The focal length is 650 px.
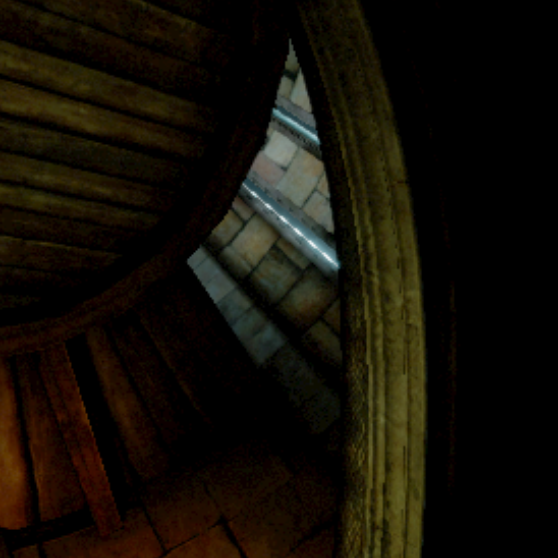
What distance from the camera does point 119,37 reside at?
3825mm

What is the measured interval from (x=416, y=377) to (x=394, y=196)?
0.99 metres

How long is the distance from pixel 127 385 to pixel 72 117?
2.54 meters

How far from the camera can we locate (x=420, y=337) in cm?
348

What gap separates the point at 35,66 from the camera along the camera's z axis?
363cm

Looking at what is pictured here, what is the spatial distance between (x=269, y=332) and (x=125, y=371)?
6.76ft

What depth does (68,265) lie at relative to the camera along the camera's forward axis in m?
4.35

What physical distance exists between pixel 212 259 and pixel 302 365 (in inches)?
83.5

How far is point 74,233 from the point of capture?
426 cm

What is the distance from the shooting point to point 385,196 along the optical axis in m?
3.74

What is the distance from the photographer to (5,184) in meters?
3.84

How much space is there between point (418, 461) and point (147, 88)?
8.68ft

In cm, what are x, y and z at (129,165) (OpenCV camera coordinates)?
(-98, -71, 424)

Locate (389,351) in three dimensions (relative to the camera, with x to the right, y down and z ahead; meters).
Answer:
(0.55, 0.39, 3.45)

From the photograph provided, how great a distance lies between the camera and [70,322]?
435 centimetres

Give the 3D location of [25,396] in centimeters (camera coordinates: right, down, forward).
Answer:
(-208, 95, 503)

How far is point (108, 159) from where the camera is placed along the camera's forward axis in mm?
4146
